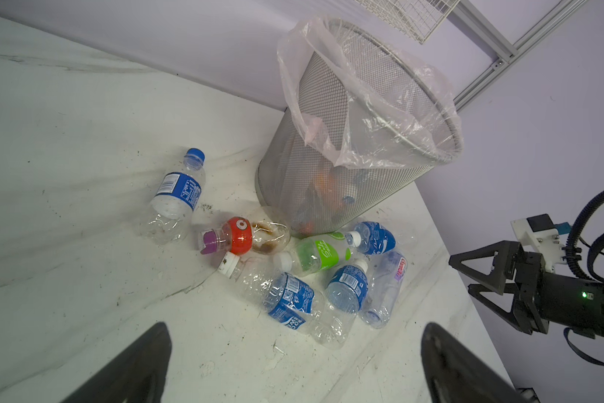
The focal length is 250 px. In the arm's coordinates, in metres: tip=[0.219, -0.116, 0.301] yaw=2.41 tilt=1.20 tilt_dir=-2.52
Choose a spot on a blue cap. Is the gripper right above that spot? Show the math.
Blue cap: pixel (193, 152)
Going straight down, the gripper lands at: (175, 390)
Gap right in the image ≈ -0.065 m (as if seen from straight overhead; perspective puts the point's pixel right of the landing spot)
Gap up in the image ≈ 0.298 m
Image right, in the arm's axes = (cos(yaw), sin(yaw)) = (cos(2.41), sin(2.41)) = (-0.744, 0.668)
Image up, in the arm's axes = (-sin(yaw), cos(yaw)) = (-0.668, -0.744)
Move = gap right * image right + gap up * image up = -0.065 * (-0.744, 0.668) + 0.298 * (-0.668, -0.744) = (-0.151, -0.265) m
Goal = tip + move = (0.219, -0.116) + (-0.151, -0.265) = (0.068, -0.381) m
Distance to move = sqrt((-0.151)^2 + (-0.265)^2) = 0.305 m
Lined up (within 0.02 m)? 0.305 >= 0.02, so no
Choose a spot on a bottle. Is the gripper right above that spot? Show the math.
Bottle: pixel (387, 277)
Going straight down, the gripper lands at: (175, 390)
Gap right in the image ≈ 0.338 m
Gap up in the image ≈ 0.173 m
Image right, in the arm's axes = (cos(yaw), sin(yaw)) = (cos(2.41), sin(2.41)) = (-0.744, 0.668)
Image up, in the arm's axes = (-sin(yaw), cos(yaw)) = (-0.668, -0.744)
Move = gap right * image right + gap up * image up = 0.338 * (-0.744, 0.668) + 0.173 * (-0.668, -0.744) = (-0.367, 0.097) m
Goal = tip + move = (0.219, -0.116) + (-0.367, 0.097) = (-0.148, -0.019) m
Distance to move = sqrt((-0.367)^2 + 0.097^2) = 0.380 m
Lined up (within 0.02 m)? 0.380 >= 0.02, so no
